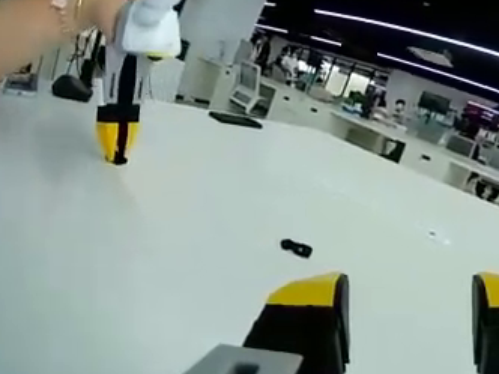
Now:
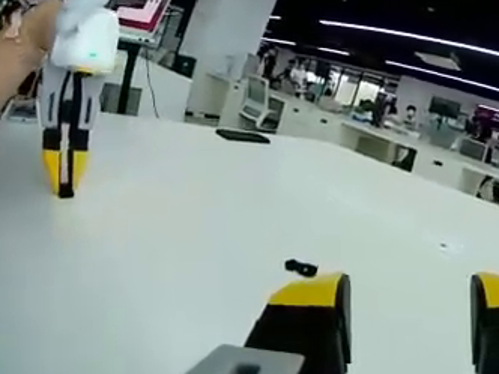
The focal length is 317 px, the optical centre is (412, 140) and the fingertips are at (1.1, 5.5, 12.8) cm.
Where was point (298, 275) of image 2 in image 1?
[294, 256]
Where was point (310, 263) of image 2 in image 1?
[305, 244]
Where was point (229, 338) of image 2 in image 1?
[225, 336]
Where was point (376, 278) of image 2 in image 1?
[372, 272]
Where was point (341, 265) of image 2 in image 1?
[336, 249]
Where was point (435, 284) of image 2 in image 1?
[429, 278]
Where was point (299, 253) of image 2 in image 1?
[294, 234]
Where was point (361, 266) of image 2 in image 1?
[356, 257]
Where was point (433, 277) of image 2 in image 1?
[427, 270]
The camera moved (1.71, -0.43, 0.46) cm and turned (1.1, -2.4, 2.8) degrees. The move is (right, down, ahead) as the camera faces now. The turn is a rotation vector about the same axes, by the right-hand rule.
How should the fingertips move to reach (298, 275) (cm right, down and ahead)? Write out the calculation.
Same point in image 1: (294, 256)
Lens distortion: too large to triangulate
Depth by eye ≈ 26.7 cm
Right of the camera ≈ -10.9 cm
Down from the camera ≈ 12.8 cm
From the fingertips = (right, down, depth) - fingertips = (-10.9, 12.8, 26.7) - (1.1, 5.5, 12.8) = (-12.0, 7.3, 13.9) cm
Between the fingers? no
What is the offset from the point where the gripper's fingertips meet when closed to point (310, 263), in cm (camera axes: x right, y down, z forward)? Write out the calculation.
Same point in image 1: (305, 244)
Lens distortion: too large to triangulate
Depth by eye ≈ 29.6 cm
Right of the camera ≈ -10.5 cm
Down from the camera ≈ 12.6 cm
From the fingertips = (right, down, depth) - fingertips = (-10.5, 12.6, 29.6) - (1.1, 5.5, 12.8) = (-11.6, 7.1, 16.8) cm
Between the fingers? no
